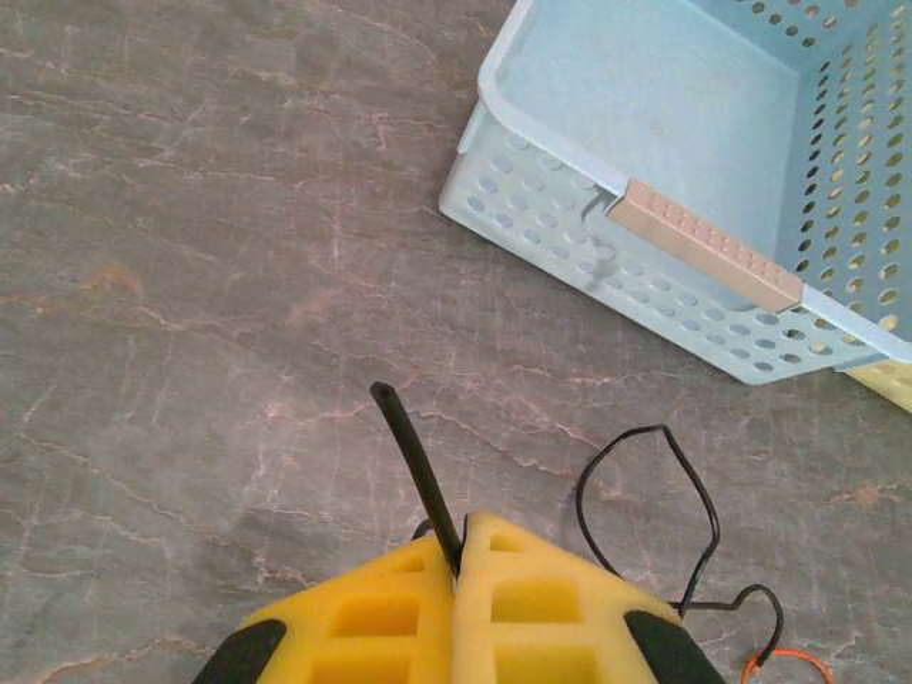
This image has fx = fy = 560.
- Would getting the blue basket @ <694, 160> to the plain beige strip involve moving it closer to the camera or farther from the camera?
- closer
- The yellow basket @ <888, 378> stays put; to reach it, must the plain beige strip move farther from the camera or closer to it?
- farther
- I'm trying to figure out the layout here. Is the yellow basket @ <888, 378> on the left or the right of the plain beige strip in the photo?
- right
